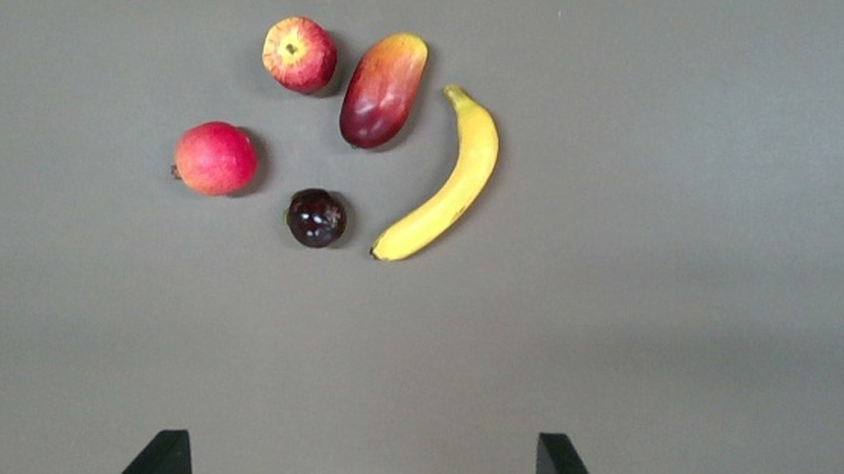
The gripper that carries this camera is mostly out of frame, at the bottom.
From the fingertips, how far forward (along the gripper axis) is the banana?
Estimated 42.2 cm.
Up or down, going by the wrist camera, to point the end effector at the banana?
Should be up.
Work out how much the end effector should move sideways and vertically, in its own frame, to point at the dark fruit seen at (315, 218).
It's 7.3 cm left and 4.8 cm up in the gripper's frame.
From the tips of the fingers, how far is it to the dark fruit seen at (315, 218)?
Distance is 43.0 cm.
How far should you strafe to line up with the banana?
1.6 cm right, roughly.
